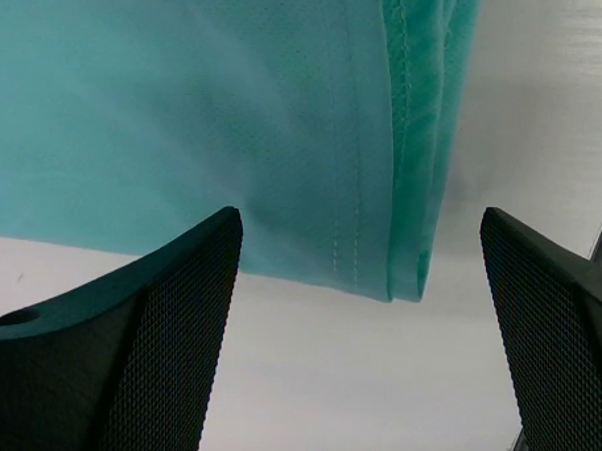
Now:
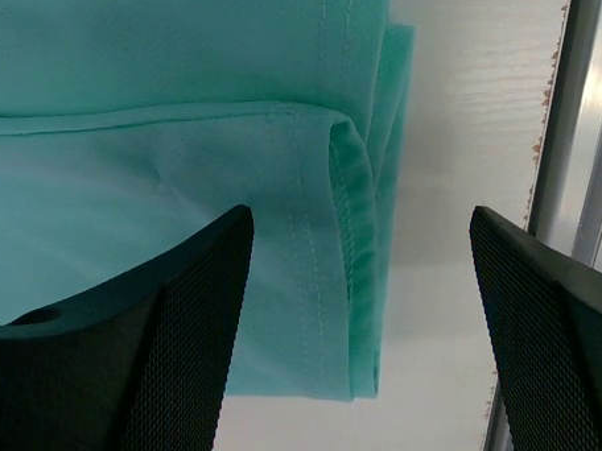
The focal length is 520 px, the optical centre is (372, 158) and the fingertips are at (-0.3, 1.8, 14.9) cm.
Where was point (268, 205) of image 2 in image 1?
[299, 25]
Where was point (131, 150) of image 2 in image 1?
out of view
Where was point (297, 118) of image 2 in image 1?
out of view
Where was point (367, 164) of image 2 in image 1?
out of view
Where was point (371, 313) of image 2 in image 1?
[424, 196]
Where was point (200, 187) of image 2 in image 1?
out of view
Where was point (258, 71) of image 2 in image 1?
out of view
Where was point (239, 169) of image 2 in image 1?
out of view
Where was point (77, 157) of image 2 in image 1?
out of view
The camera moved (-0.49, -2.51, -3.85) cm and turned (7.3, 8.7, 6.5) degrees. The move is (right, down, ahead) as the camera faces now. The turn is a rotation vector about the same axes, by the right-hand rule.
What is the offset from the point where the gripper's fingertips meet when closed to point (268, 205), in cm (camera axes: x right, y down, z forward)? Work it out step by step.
Same point in image 1: (299, 25)
Lens distortion: small
Without the rotation = (299, 25) rotated by (-7.3, -8.7, -6.5) degrees = (208, 104)
Shift in y = 104 − 205 = -101 px
Pixels from centre = 104 − 158 = -54 px
Depth = (focal length × move down − pixels from centre × move ahead) ÷ shift = (520 × (-2.51) − (-54) × (-3.85)) ÷ (-101) = (-1305.2 − 207.9) ÷ (-101) = -1513.1 ÷ (-101) = 15.0 cm
Right of the camera = (x − centre x) × depth ÷ focal length = (268 − 372) × 15.0 ÷ 520 = -3.0 cm
Down from the camera = (y − centre y) × depth ÷ focal length = (205 − 158) × 15.0 ÷ 520 = 1.4 cm
Offset = (right, down, depth) − fingertips = (-3.0, 1.4, 15.0) − (-0.3, 1.8, 14.9) = (-2.7, -0.4, 0.1) cm
Between the fingers? maybe
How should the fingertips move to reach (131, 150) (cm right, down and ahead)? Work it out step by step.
Same point in image 1: out of view, so can't triangulate
Estimated depth ≈ 13.9 cm
Right of the camera = (x − centre x) × depth ÷ focal length = (131 − 372) × 13.9 ÷ 520 = -6.4 cm
Down from the camera = (y − centre y) × depth ÷ focal length = (150 − 158) × 13.9 ÷ 520 = -0.2 cm
Offset = (right, down, depth) − fingertips = (-6.4, -0.2, 13.9) − (-0.3, 1.8, 14.9) = (-6.1, -2.0, -1.0) cm
Between the fingers? no
